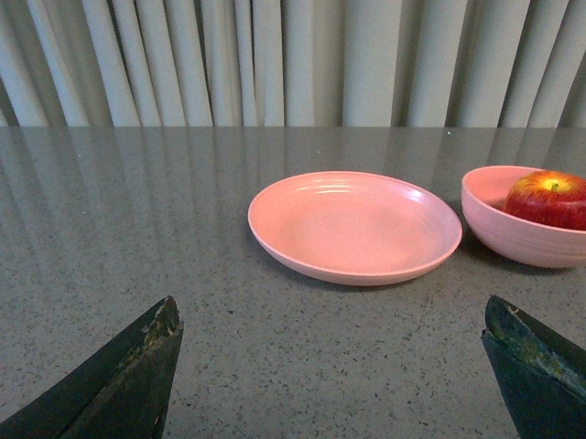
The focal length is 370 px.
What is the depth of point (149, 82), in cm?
67.0
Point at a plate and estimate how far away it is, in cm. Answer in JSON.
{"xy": [355, 228], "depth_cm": 36.2}
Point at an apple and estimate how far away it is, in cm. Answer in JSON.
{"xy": [548, 199], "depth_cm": 29.9}
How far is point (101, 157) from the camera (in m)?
0.556
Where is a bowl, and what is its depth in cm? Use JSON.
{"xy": [513, 239], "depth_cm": 28.0}
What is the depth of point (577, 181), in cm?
31.2
